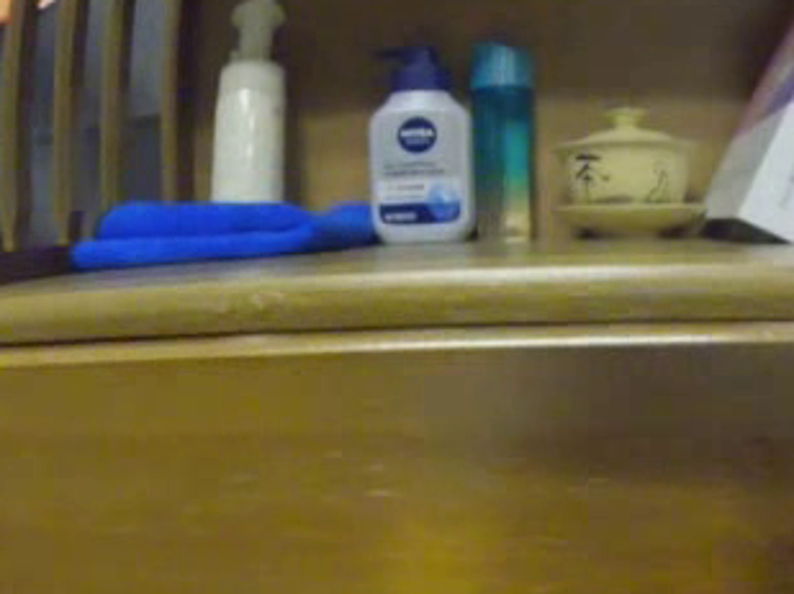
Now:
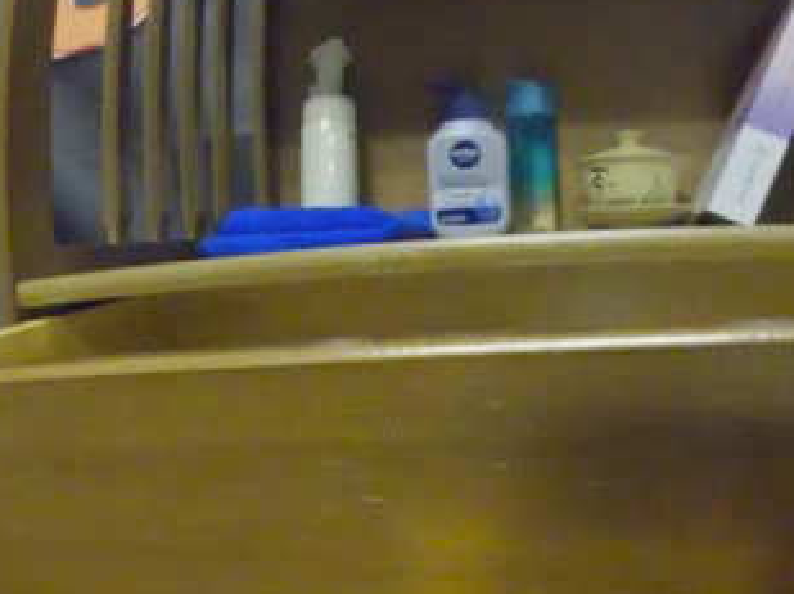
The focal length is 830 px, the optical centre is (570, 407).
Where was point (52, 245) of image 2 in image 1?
out of view
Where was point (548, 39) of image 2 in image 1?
[528, 2]
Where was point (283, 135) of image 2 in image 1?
[198, 112]
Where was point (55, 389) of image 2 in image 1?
moved
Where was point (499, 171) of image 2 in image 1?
[460, 156]
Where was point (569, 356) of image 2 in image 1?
moved
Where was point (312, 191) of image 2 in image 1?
[225, 180]
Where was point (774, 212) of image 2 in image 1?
out of view
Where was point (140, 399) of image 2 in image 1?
moved
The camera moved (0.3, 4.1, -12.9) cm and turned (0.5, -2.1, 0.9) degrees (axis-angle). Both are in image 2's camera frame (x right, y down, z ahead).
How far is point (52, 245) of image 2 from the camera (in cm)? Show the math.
Match in image 1: out of view, so can't triangulate
Depth by eye ≈ 35.0 cm
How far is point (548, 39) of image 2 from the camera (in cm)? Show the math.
Match in image 1: (528, 2)
Lens distortion: too large to triangulate
Depth by eye ≈ 60.7 cm
